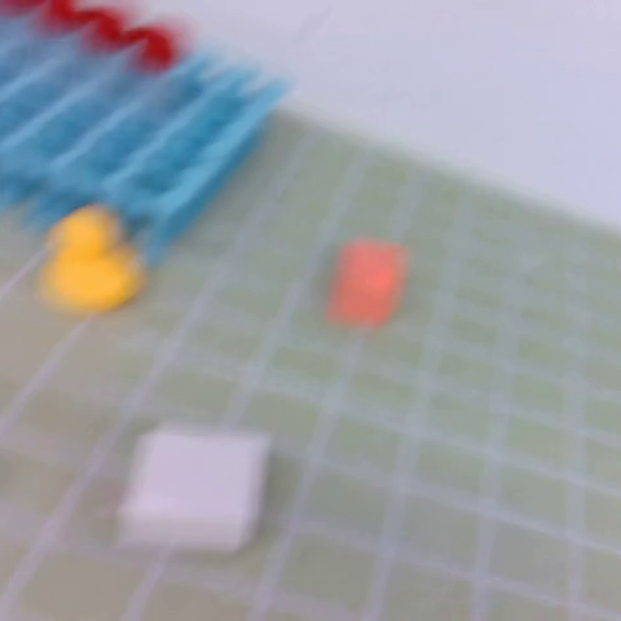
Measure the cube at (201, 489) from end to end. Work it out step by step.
True span ≈ 5.6 cm
Edges: (130, 482), (261, 495)
Span in the image = √((261 − 130)² + (495 − 482)²) = 132 px
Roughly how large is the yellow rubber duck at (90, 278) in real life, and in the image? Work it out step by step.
True span ≈ 5.6 cm
Edges: (59, 222), (108, 310)
Span in the image = √((108 − 59)² + (310 − 222)²) = 101 px
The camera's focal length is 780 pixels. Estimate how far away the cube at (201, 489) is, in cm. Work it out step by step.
Depth = focal length × true span / span in the image = 780 × 5.6 / 132 = 33.1 cm
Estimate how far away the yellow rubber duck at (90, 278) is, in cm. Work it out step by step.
Depth = focal length × true span / span in the image = 780 × 5.6 / 101 = 43.2 cm
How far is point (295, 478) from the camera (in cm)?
40.1
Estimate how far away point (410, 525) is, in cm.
39.9
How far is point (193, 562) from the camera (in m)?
0.351
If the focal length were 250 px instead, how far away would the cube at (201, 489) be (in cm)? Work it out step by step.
Depth = focal length × true span / span in the image = 250 × 5.6 / 132 = 10.6 cm
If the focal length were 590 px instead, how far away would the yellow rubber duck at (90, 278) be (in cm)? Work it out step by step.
Depth = focal length × true span / span in the image = 590 × 5.6 / 101 = 32.7 cm
